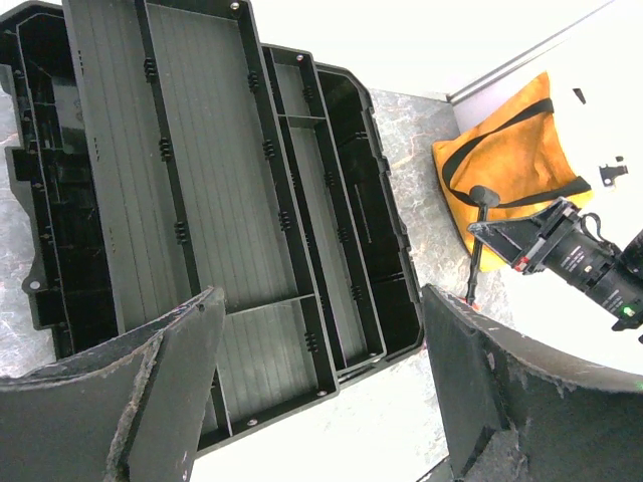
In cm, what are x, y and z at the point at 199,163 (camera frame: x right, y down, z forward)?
(-10.7, -6.6, 32.9)

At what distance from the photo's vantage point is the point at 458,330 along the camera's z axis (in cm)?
10.5

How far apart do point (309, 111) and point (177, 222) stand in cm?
24.9

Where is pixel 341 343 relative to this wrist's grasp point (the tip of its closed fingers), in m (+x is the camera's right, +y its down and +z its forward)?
(0.016, 0.086, 0.260)

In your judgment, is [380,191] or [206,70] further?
[380,191]

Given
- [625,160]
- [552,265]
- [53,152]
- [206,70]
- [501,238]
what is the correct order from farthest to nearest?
1. [625,160]
2. [501,238]
3. [552,265]
4. [53,152]
5. [206,70]

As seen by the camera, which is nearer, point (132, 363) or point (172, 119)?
point (132, 363)

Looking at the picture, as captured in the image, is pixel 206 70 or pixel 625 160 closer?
pixel 206 70

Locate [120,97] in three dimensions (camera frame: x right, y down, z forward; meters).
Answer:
(-0.162, -0.113, 0.305)

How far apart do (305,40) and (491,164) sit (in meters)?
0.421

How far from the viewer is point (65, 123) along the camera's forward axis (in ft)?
1.286

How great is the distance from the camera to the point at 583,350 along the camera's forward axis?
864mm

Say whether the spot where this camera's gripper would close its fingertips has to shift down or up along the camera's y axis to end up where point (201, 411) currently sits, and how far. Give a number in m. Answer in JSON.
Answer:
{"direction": "down", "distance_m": 0.033}

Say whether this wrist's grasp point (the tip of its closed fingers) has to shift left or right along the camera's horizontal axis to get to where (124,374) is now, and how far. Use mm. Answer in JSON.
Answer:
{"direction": "left", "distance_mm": 38}

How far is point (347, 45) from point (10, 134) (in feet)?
1.669

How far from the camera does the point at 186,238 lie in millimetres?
302

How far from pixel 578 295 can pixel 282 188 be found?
783 millimetres

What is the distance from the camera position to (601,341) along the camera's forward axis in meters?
0.836

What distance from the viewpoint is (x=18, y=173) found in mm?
313

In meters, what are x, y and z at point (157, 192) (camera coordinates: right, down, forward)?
(-0.133, -0.039, 0.306)

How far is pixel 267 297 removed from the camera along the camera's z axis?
33.7 cm

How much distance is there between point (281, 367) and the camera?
0.333m

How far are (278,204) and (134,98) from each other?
14.5 centimetres

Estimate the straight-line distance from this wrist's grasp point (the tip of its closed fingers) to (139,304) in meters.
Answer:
0.190

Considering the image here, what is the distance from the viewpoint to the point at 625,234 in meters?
0.769

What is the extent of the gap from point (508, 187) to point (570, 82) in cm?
29.1

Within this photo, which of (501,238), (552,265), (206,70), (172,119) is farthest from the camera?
(501,238)
